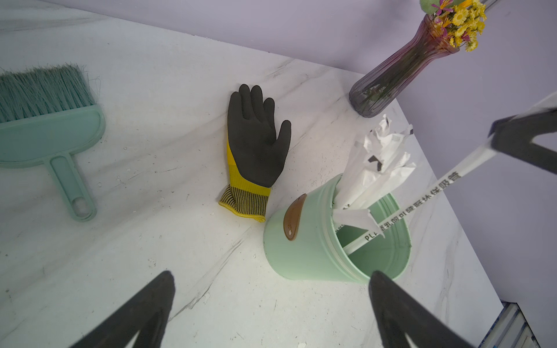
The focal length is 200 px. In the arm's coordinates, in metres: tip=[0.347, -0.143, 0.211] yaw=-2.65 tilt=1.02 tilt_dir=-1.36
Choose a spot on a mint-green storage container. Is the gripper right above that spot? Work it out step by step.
Mint-green storage container: pixel (312, 256)
Going straight down, the gripper lands at: (211, 283)
Gap right in the image: about 0.081 m
Gap up in the image: about 0.022 m
Image right, in the arm's axes = (cos(yaw), sin(yaw)) = (cos(-2.65), sin(-2.65)) = (-0.882, -0.472)
Image up, in the arm's axes = (-sin(yaw), cos(yaw)) = (0.472, -0.882)
Move = gap right * image right + gap up * image up = 0.081 * (-0.882, -0.472) + 0.022 * (0.472, -0.882) = (-0.061, -0.058) m
New position = tip + move = (0.347, -0.143) + (-0.061, -0.058) = (0.286, -0.201) m
Length of the move = sqrt((-0.061)^2 + (-0.058)^2) = 0.084 m
Lined up (within 0.02 m)? 0.084 >= 0.02, so no
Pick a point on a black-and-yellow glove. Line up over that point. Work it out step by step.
Black-and-yellow glove: pixel (256, 152)
Going straight down, the gripper lands at: (211, 283)
Gap right in the image: about 0.043 m
Gap up in the image: about 0.182 m
Image right, in the arm's axes = (cos(yaw), sin(yaw)) = (cos(-2.65), sin(-2.65)) = (-0.882, -0.472)
Image up, in the arm's axes = (-sin(yaw), cos(yaw)) = (0.472, -0.882)
Move = gap right * image right + gap up * image up = 0.043 * (-0.882, -0.472) + 0.182 * (0.472, -0.882) = (0.048, -0.181) m
New position = tip + move = (0.347, -0.143) + (0.048, -0.181) = (0.395, -0.324) m
Length of the move = sqrt(0.048^2 + (-0.181)^2) = 0.187 m
Lined up already (within 0.02 m)? 0.187 >= 0.02, so no
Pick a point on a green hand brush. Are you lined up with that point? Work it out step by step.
Green hand brush: pixel (51, 116)
Going straight down, the gripper lands at: (211, 283)
Gap right in the image: about -0.213 m
Gap up in the image: about 0.163 m
Image right, in the arm's axes = (cos(yaw), sin(yaw)) = (cos(-2.65), sin(-2.65)) = (-0.882, -0.472)
Image up, in the arm's axes = (-sin(yaw), cos(yaw)) = (0.472, -0.882)
Move = gap right * image right + gap up * image up = -0.213 * (-0.882, -0.472) + 0.163 * (0.472, -0.882) = (0.265, -0.043) m
New position = tip + move = (0.347, -0.143) + (0.265, -0.043) = (0.612, -0.186) m
Length of the move = sqrt(0.265^2 + (-0.043)^2) = 0.268 m
Lined up (within 0.02 m)? 0.268 >= 0.02, so no
